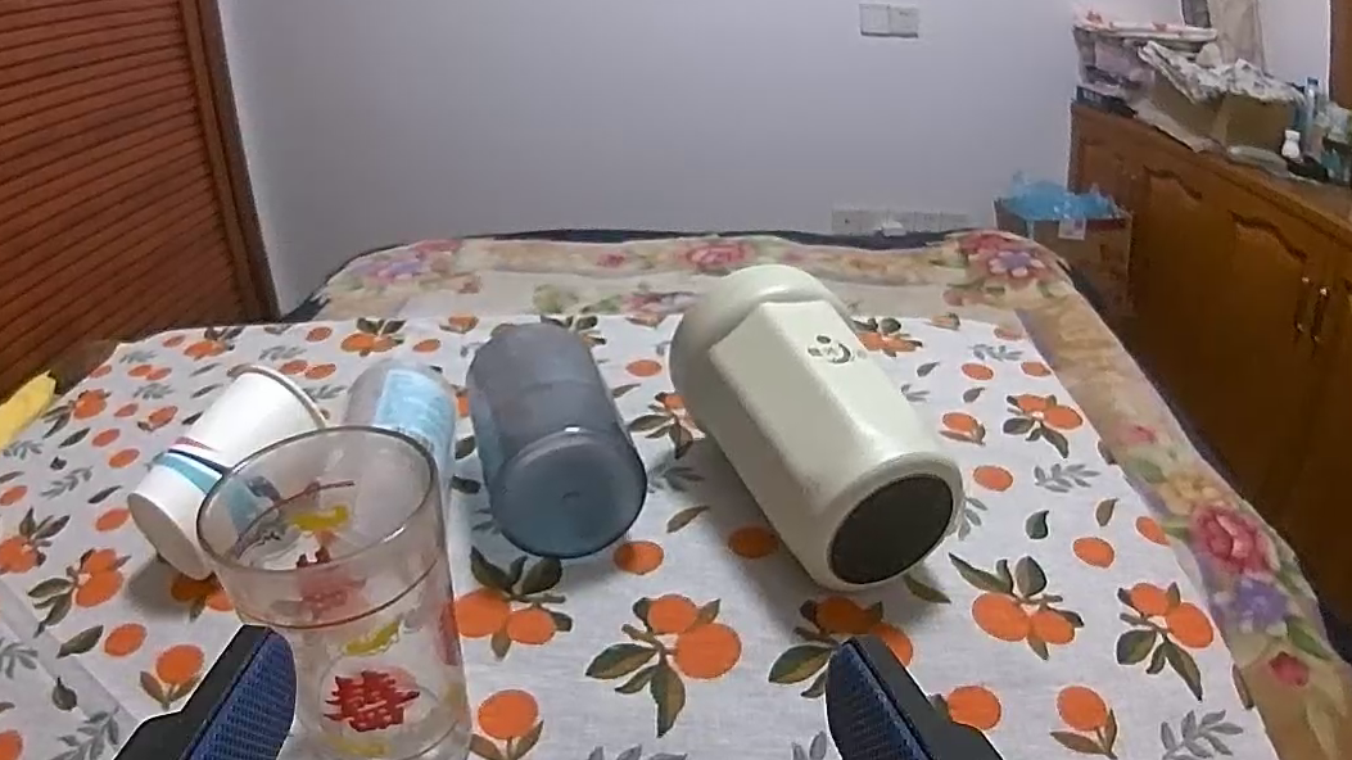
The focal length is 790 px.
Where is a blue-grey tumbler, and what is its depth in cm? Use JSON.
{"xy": [557, 440], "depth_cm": 30.1}
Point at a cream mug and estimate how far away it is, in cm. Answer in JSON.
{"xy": [814, 434], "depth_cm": 27.8}
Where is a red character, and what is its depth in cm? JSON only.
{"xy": [370, 702], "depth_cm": 20.1}
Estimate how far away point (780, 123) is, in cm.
211.1
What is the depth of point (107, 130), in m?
1.02
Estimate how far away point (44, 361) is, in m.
0.91
